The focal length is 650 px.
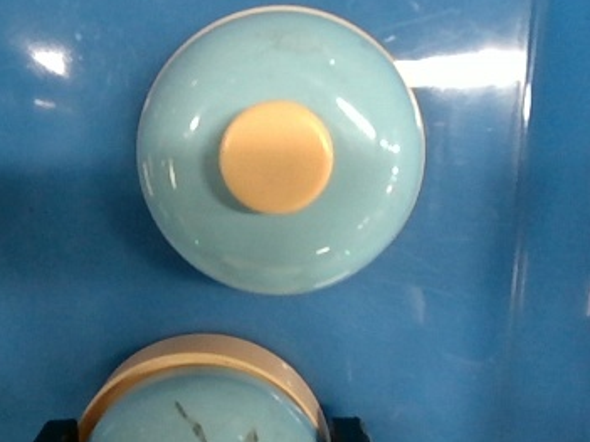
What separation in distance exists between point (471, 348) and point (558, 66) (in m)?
0.07

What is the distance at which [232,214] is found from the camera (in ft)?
0.40

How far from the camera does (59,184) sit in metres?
0.16

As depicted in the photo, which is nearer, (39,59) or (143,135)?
(143,135)

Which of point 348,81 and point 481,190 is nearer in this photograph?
point 348,81

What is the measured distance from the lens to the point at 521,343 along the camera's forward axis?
15.7 cm

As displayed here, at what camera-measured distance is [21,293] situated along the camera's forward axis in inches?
6.30

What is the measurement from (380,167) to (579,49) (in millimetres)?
53

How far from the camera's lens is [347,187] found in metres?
0.12

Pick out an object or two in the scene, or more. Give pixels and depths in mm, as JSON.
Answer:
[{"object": "free bell", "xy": [281, 150], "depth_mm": 113}]

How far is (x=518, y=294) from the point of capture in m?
0.16

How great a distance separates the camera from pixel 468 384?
0.532ft

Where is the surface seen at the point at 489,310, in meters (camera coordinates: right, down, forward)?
(0.046, 0.021, 0.160)

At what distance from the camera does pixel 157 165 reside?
12.5 cm

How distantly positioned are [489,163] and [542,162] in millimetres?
11

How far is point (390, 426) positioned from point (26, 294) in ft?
0.32

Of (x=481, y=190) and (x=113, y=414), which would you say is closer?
(x=113, y=414)

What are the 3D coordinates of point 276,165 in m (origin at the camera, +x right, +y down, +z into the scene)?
(-0.003, -0.010, 0.113)
